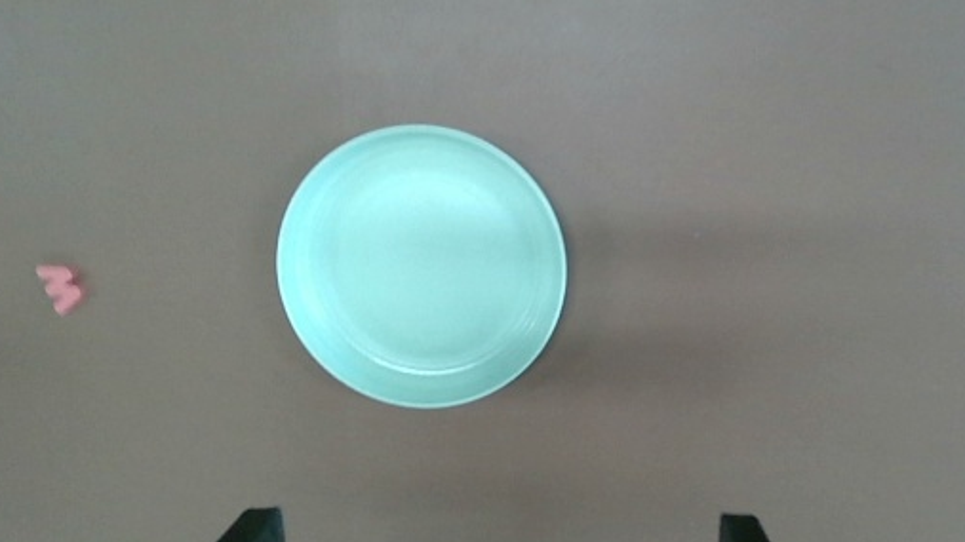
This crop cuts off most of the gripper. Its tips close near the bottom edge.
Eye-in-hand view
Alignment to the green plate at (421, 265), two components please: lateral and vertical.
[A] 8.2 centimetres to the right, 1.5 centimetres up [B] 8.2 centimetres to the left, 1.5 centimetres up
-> B
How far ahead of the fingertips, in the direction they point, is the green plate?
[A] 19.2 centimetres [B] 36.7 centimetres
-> B
